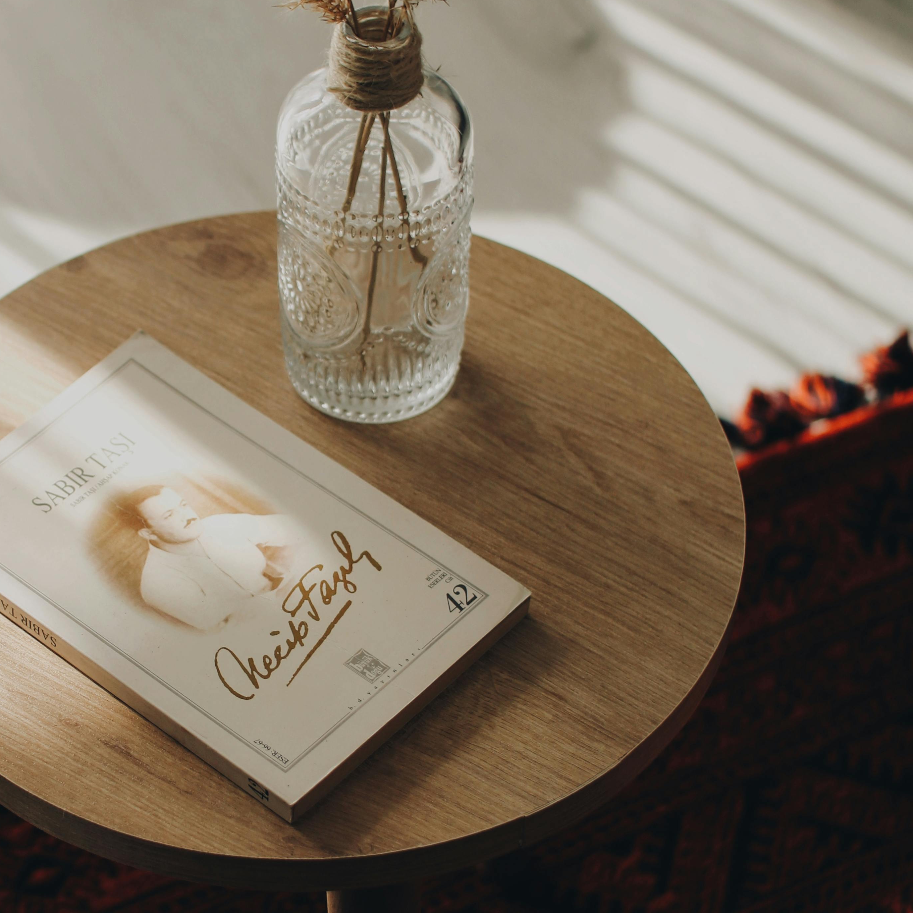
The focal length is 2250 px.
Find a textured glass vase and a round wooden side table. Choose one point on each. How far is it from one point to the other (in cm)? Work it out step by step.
Textured glass vase: at (373, 226), depth ≈ 92.3 cm
Round wooden side table: at (447, 781), depth ≈ 86.1 cm
Gap across the image ≈ 22.3 cm
Depth gap = 92.3 − 86.1 = 6.2 cm
Distance = √(gap across the image² + depth gap²) = √(22.3² + 6.2²) = 23.1 cm
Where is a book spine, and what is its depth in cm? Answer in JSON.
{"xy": [95, 673], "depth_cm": 89.1}
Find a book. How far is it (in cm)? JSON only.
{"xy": [216, 570], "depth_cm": 90.6}
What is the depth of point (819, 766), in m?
1.241
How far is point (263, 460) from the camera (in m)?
0.947
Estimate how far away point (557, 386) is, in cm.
99.4
